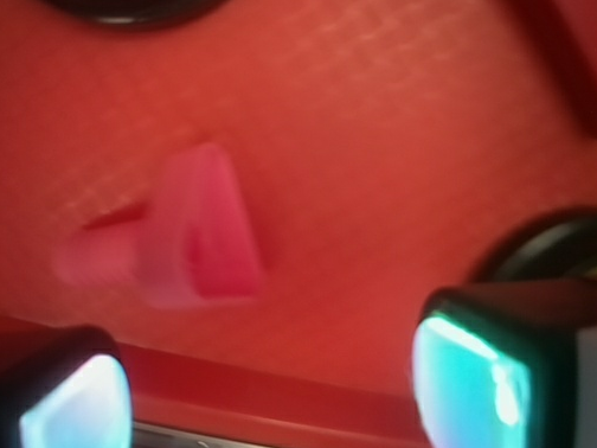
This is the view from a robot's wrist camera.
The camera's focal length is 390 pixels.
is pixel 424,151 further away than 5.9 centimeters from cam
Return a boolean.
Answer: true
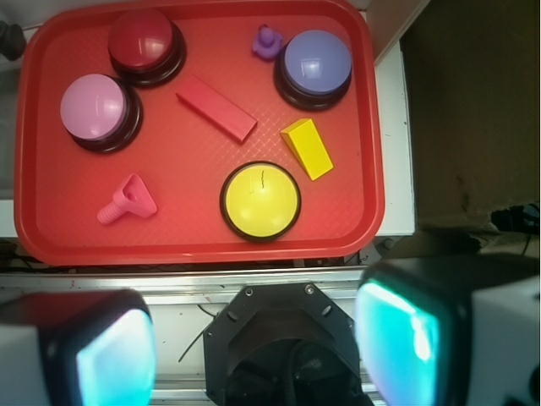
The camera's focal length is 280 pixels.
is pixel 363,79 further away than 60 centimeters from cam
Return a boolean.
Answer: false
